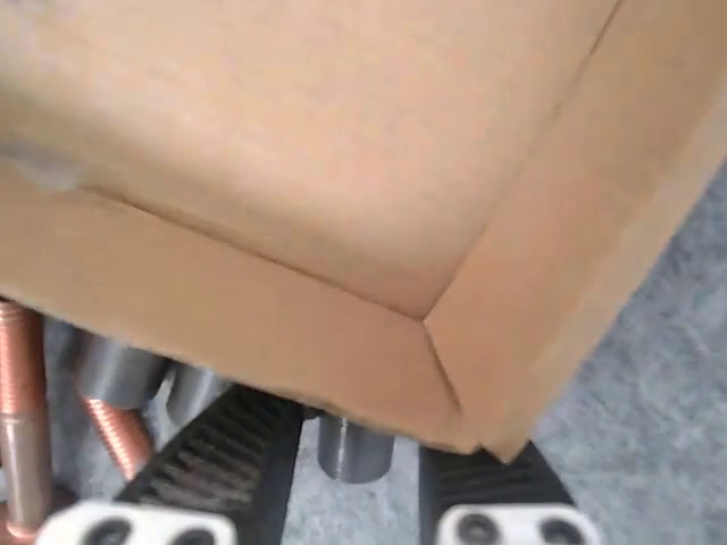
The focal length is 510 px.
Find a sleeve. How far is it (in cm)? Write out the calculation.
Location: (354, 455)
Edges: (318, 441), (390, 466)
Size in the image = √((390 - 318)² + (466 - 441)²) = 76 px
True size ≈ 1.8 cm
Depth = focal length × true size / size in the image = 510 × 1.8 / 76 = 12.1 cm
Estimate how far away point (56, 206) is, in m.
0.09
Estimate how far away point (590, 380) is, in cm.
11.6
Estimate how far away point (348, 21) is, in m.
0.09
